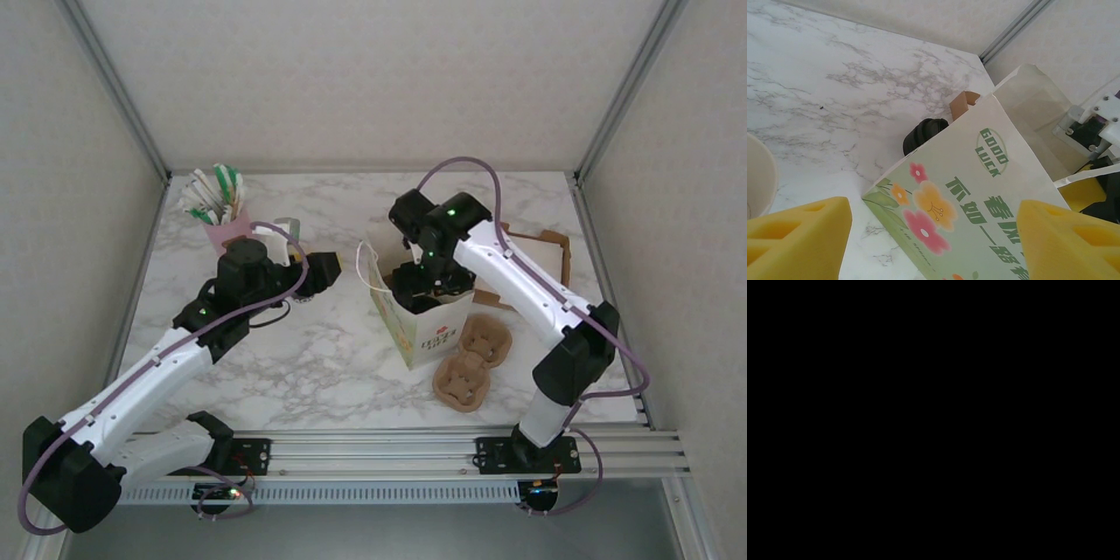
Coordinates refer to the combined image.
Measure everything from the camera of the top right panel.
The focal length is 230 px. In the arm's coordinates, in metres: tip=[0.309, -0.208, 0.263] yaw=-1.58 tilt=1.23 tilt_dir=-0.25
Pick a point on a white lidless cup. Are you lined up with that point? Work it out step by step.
White lidless cup: pixel (759, 175)
Spot straight below the gripper: (812, 270)
Offset right in the image ≈ -0.077 m
Offset up in the image ≈ 0.048 m
Image right, in the arm's axes = (cos(yaw), sin(yaw)) = (cos(-1.58), sin(-1.58)) = (-0.009, -1.000)
Image up, in the arm's axes = (-sin(yaw), cos(yaw)) = (1.000, -0.009)
Move = offset right × image right + offset up × image up = -0.077 × (-0.009, -1.000) + 0.048 × (1.000, -0.009) = (0.049, 0.077) m
New position = tip + move = (0.309, -0.208) + (0.049, 0.077) = (0.358, -0.131) m
Distance to move = √(0.049² + 0.077²) = 0.091 m
Lined up (within 0.02 m)? 0.091 ≥ 0.02, so no
